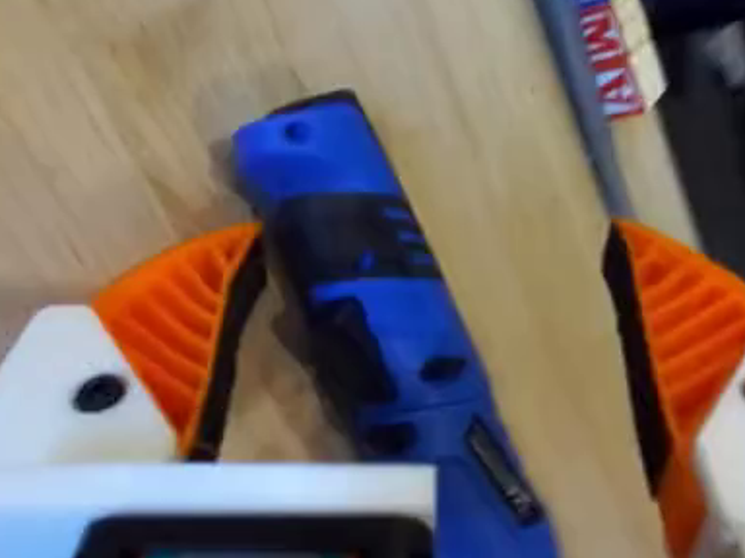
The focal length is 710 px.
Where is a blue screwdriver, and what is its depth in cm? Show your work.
Pixel: (352, 293)
Endpoints: (315, 381), (459, 317)
Span in pixels = √((459 − 315)² + (381 − 317)²) = 158 px
Actual span ≈ 4.8 cm
Depth = focal length × actual span / span in pixels = 710 × 4.8 / 158 = 21.6 cm
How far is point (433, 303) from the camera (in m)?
0.210
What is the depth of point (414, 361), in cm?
20.3
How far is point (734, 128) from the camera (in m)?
3.101
